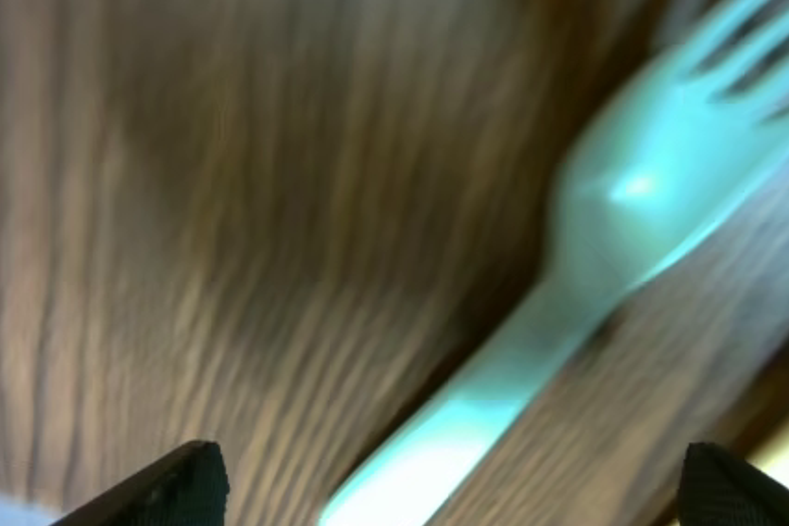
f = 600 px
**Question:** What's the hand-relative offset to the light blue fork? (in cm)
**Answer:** 3.5 centimetres right, 5.1 centimetres up, 1.2 centimetres forward

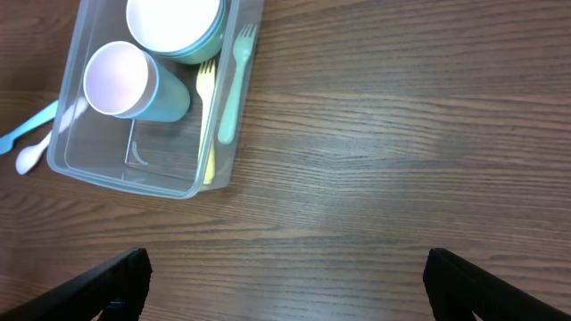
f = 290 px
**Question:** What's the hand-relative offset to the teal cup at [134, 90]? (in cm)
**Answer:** 15.1 centimetres left, 1.4 centimetres up, 21.9 centimetres forward

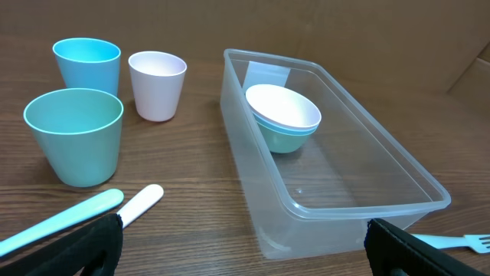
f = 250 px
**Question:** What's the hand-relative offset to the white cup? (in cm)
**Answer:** 13.3 centimetres left, 0.3 centimetres up, 30.8 centimetres forward

